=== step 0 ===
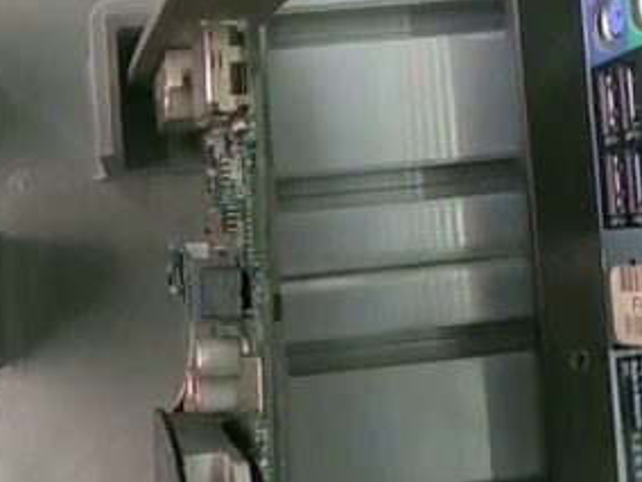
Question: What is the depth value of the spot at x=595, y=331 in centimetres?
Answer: Around 21.5cm.

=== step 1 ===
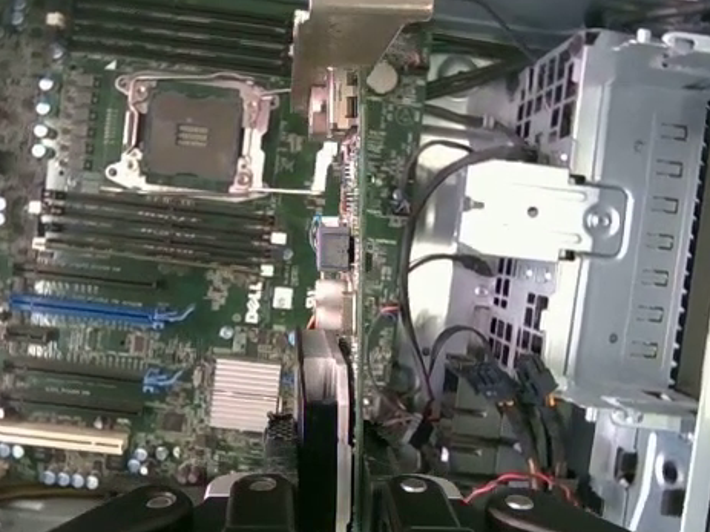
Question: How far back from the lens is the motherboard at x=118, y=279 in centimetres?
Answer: Around 37.0cm.

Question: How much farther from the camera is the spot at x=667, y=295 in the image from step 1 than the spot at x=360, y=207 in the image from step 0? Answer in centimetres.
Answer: 10.5cm.

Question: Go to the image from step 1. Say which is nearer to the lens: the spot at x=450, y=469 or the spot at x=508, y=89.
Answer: The spot at x=450, y=469.

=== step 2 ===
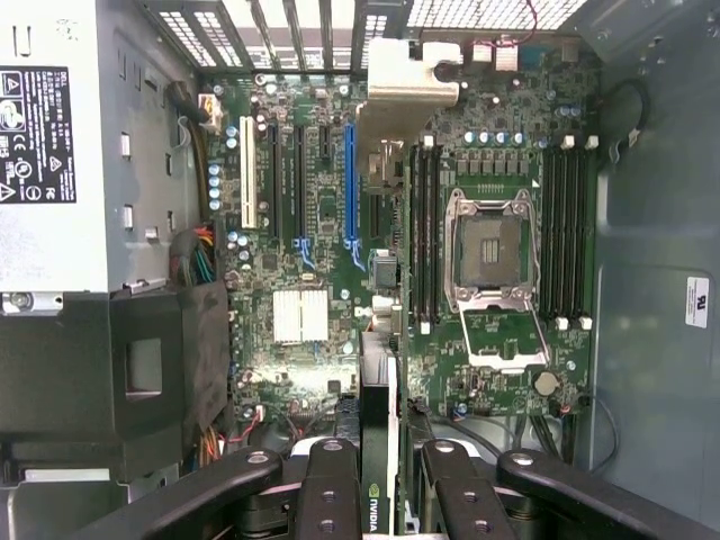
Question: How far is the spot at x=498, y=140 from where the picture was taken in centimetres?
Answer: Around 36.0cm.

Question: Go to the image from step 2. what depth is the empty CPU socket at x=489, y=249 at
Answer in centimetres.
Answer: Around 37.0cm.

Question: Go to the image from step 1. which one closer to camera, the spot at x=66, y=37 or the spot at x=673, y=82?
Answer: The spot at x=673, y=82.

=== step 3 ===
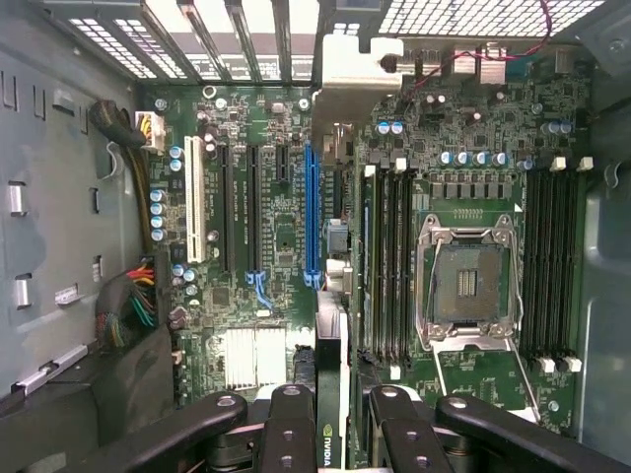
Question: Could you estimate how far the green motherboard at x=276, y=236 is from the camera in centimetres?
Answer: Around 28.3cm.

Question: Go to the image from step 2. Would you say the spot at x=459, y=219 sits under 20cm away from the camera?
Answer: No.

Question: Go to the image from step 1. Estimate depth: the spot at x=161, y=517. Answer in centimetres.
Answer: Around 9.0cm.

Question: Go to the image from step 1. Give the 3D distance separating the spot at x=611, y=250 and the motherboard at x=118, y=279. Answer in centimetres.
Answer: Around 28.5cm.

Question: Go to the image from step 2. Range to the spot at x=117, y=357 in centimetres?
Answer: Around 22.3cm.

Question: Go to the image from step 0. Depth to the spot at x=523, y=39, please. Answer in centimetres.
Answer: Around 21.4cm.

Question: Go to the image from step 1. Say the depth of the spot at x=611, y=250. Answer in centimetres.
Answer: Around 32.4cm.

